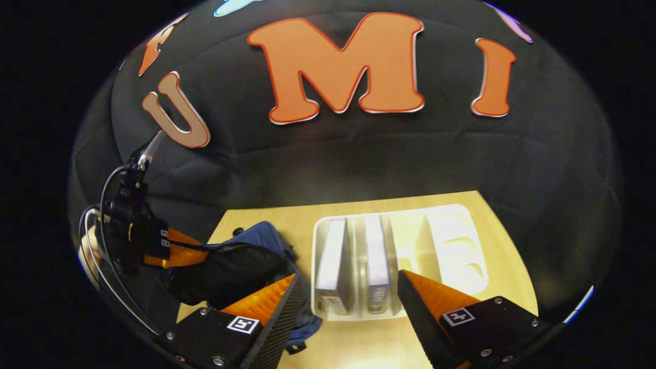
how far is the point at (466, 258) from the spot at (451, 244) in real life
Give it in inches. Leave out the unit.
2.0
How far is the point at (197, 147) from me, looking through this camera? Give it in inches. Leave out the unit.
19.7
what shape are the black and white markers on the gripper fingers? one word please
square
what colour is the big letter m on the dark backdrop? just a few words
orange
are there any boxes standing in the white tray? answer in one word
yes
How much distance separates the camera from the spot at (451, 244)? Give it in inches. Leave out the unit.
12.8
